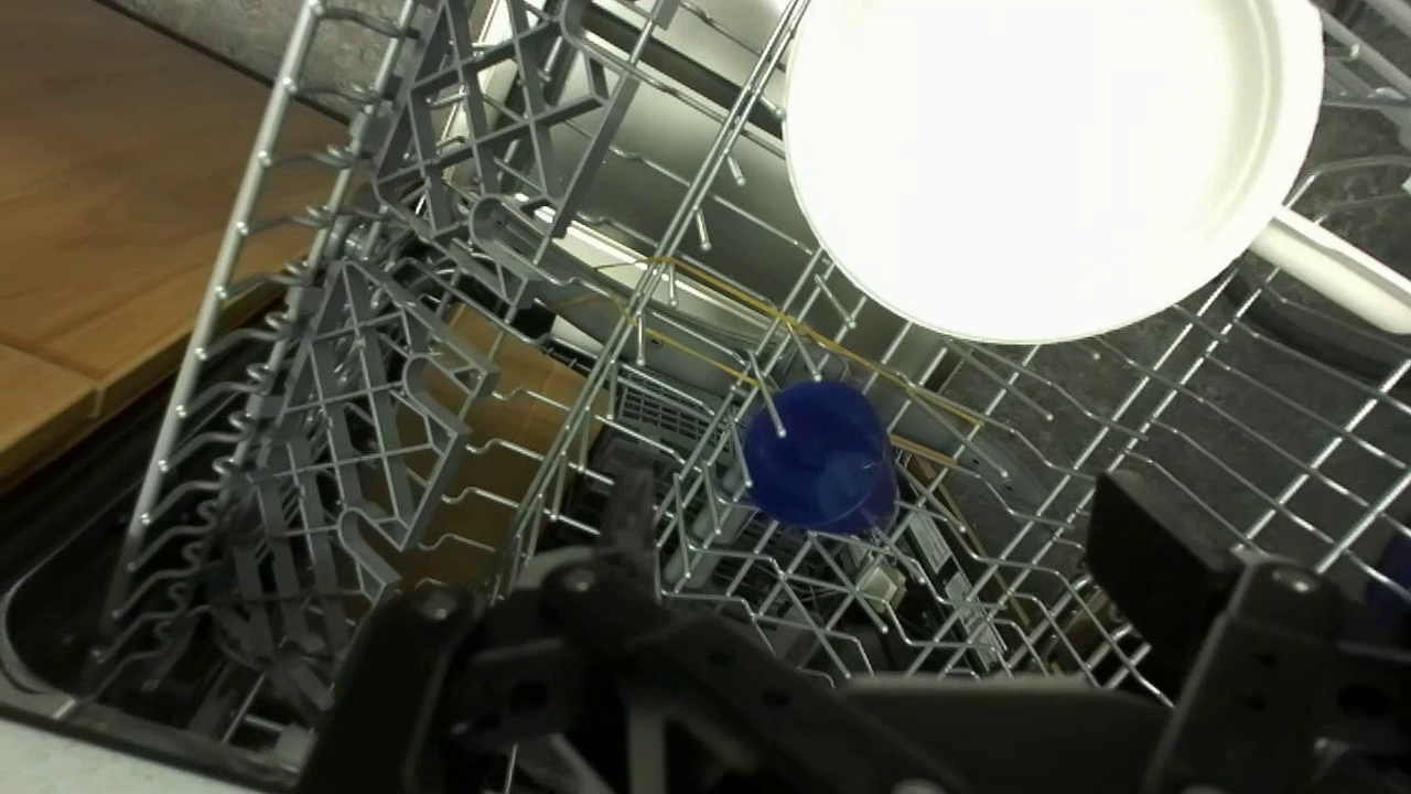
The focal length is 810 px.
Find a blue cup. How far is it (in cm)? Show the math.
Location: (820, 467)
Opposite edges: (806, 382), (829, 532)
Apparent size = sqrt((829 - 806)^2 + (532 - 382)^2) = 152 px
Actual size ≈ 7.8 cm
Depth = focal length * actual size / apparent size = 810 * 7.8 / 152 = 41.6 cm
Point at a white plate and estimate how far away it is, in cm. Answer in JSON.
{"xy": [1045, 147], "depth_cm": 30.6}
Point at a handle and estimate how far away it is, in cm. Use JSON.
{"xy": [1295, 244], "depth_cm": 29.2}
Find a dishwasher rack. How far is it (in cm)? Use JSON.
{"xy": [291, 497], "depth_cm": 35.1}
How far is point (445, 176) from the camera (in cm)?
30.0
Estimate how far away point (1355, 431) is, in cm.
41.3
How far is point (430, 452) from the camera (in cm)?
32.4
